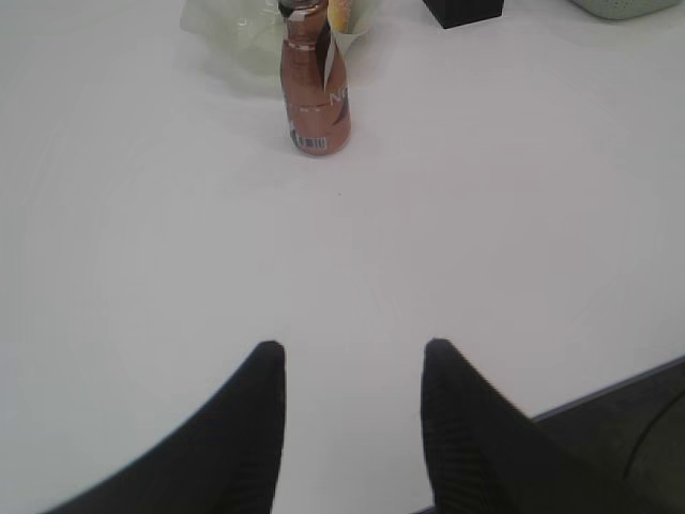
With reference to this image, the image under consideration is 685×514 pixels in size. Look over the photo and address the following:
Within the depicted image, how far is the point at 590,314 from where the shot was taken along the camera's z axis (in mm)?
375

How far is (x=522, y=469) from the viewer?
0.232ft

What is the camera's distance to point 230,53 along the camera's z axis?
0.560m

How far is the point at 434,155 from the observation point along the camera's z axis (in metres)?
0.481

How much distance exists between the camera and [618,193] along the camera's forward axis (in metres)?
0.438

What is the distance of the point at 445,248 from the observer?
41.8cm

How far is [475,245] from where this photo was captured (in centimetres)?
41.7

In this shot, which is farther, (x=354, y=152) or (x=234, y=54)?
(x=234, y=54)

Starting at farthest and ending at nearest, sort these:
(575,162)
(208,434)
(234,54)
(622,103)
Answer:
(234,54)
(622,103)
(575,162)
(208,434)

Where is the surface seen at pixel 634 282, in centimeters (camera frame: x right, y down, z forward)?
(21.2, 3.1, 38.8)

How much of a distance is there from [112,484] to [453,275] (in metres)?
0.353

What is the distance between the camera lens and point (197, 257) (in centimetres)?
43.2

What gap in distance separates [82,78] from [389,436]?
0.515 m

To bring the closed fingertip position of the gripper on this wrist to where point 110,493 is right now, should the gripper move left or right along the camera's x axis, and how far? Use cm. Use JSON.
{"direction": "left", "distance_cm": 3.1}

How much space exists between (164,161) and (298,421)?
0.946 feet

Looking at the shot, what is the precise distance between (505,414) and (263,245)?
0.359 meters

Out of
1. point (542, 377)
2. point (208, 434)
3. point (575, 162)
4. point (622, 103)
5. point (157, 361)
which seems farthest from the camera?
point (622, 103)

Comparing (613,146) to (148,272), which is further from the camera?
(613,146)

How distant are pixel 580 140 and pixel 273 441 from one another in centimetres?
45.4

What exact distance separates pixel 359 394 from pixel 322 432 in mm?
34

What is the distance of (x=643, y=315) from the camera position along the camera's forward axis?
371mm

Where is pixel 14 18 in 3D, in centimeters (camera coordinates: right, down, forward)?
(-42.9, -28.8, 69.2)

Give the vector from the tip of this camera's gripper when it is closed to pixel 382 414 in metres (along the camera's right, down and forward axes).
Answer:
(0.023, 0.082, 0.222)

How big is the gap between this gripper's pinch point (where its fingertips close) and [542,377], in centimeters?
27.0

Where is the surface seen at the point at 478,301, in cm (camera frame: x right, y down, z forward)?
(9.9, 4.5, 38.7)

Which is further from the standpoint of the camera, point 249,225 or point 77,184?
point 77,184

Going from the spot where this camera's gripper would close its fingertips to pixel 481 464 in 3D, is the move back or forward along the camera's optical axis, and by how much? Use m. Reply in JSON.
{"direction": "back", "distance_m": 0.045}
